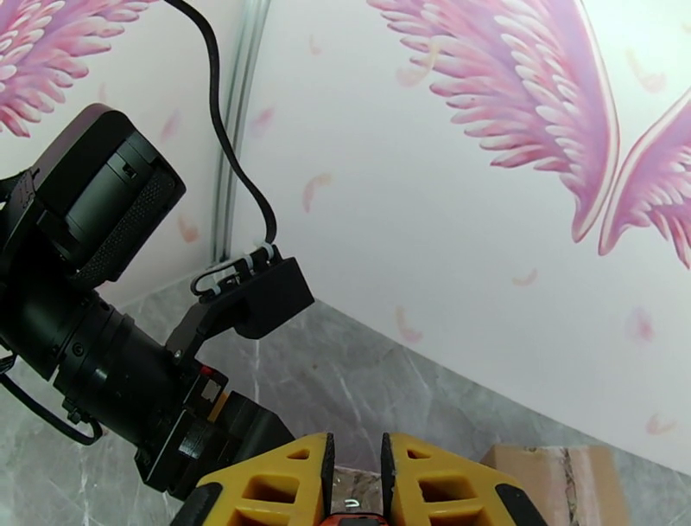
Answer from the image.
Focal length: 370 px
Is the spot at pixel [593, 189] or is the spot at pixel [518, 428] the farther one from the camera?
the spot at pixel [518, 428]
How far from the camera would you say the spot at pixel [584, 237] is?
0.399 m
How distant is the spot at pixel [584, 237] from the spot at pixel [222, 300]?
0.427 m
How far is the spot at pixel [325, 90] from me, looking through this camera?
0.518 m
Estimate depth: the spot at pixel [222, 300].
0.186 m
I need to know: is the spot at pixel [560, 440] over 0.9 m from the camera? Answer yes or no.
no
